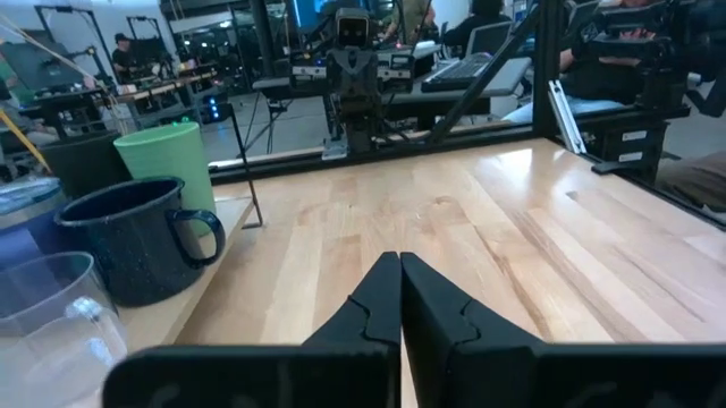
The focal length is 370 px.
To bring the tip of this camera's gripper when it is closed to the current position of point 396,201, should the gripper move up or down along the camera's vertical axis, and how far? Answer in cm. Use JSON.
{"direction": "up", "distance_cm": 2.9}

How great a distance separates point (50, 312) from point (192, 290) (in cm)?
14.2

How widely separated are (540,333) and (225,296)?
307mm

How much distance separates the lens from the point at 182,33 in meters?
4.30

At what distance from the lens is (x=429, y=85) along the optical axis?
37.73 inches

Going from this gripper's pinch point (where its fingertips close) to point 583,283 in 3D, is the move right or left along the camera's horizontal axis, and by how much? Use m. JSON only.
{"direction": "right", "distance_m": 0.187}

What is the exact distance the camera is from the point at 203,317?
0.37m

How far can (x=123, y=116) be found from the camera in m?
4.13

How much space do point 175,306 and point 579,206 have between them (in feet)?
1.51

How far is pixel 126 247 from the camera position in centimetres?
29.1

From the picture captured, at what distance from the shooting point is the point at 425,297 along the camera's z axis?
0.250ft

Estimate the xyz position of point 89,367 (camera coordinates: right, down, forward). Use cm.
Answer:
(-16.1, 9.3, 21.2)

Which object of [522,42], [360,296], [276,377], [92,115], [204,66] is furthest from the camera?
[204,66]

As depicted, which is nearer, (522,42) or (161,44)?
(522,42)

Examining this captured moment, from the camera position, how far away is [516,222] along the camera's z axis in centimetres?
44.4

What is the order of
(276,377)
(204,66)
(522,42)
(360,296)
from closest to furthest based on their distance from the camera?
(276,377)
(360,296)
(522,42)
(204,66)

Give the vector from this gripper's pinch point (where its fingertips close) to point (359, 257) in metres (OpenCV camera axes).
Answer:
(-0.018, 0.039, 0.317)

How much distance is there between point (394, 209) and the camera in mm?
529

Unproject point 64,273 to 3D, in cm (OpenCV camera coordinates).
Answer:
(-20.1, 4.4, 24.2)

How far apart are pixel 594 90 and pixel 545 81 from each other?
0.862 feet

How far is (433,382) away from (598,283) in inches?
12.73

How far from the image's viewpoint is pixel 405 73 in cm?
54.1

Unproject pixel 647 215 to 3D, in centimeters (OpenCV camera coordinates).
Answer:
(32.1, 0.9, 41.5)

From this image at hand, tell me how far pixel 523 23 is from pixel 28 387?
762mm

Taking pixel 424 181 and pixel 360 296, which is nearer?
pixel 360 296

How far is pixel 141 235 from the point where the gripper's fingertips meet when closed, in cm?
26.6

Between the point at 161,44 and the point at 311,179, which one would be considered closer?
the point at 311,179
